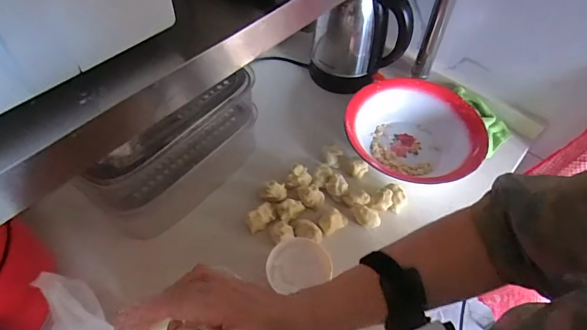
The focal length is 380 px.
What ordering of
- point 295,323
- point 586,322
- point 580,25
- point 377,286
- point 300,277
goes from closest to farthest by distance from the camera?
1. point 586,322
2. point 295,323
3. point 377,286
4. point 300,277
5. point 580,25

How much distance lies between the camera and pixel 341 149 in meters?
0.713

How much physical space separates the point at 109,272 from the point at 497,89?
2.728ft

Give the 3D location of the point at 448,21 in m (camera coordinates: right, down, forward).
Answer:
(0.299, -0.278, 0.740)

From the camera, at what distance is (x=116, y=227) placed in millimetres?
631

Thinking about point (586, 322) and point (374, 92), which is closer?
point (586, 322)

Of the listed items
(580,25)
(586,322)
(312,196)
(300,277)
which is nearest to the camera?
(586,322)

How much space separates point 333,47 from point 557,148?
1.645 ft

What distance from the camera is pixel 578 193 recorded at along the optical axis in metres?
0.294

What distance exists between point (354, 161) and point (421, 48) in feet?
1.106

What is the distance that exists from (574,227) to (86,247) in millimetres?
615

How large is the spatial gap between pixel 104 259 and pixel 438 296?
1.570 feet

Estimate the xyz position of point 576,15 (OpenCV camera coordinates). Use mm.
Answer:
(547, -289, 739)

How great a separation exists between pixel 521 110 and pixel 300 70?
0.476 meters

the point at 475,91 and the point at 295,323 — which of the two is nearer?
the point at 295,323

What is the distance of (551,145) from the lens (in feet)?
2.519

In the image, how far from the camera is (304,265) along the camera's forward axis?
58.7cm

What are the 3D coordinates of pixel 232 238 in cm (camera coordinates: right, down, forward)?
(-10.1, 12.1, 62.8)

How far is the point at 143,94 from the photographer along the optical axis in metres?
0.272

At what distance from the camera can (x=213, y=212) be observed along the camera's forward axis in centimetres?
66.0

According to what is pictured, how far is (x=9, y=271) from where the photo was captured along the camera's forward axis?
0.444 metres

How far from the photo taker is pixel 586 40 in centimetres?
75.9

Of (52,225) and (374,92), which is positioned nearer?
(52,225)
